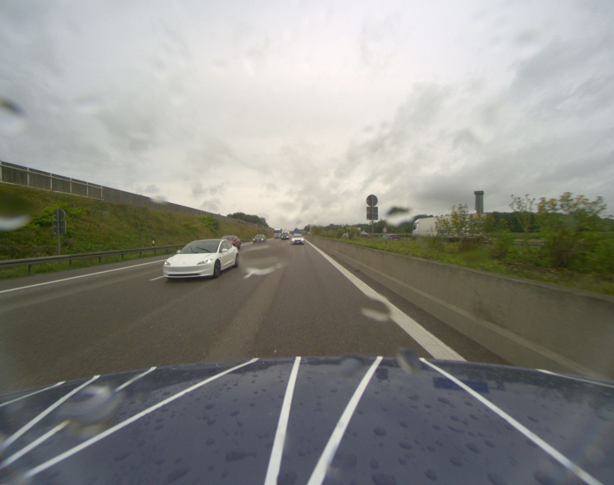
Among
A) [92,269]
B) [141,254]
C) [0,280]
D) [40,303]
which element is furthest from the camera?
[141,254]

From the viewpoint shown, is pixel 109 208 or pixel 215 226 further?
pixel 215 226

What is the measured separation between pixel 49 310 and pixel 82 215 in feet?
69.8

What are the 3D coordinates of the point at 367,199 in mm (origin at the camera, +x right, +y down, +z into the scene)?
(3778, -2728, 15241)

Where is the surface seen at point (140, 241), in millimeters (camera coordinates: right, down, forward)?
(-18263, -125, 25801)

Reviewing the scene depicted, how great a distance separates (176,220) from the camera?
41803mm

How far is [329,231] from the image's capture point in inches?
1429

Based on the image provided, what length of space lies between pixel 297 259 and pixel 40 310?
11267 millimetres

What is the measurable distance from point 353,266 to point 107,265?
1571 centimetres

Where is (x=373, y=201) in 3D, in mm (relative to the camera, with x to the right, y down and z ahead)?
(4196, -2593, 15352)

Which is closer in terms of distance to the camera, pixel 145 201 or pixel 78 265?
pixel 78 265

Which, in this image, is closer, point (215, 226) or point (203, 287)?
point (203, 287)

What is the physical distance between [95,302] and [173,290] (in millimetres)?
1923

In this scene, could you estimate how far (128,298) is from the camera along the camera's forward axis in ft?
21.8

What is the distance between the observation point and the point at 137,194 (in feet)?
120

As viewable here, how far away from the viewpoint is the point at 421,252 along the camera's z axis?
8.59 meters

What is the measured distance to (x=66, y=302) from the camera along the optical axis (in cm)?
643

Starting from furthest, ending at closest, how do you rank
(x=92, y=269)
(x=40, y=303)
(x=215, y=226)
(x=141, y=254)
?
(x=215, y=226)
(x=141, y=254)
(x=92, y=269)
(x=40, y=303)

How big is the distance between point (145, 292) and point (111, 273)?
600 centimetres

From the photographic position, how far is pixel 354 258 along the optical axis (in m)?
10.8

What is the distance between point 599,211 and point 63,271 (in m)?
19.6

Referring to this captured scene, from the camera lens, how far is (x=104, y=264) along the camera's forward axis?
15.4 meters

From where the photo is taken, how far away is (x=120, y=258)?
59.1ft
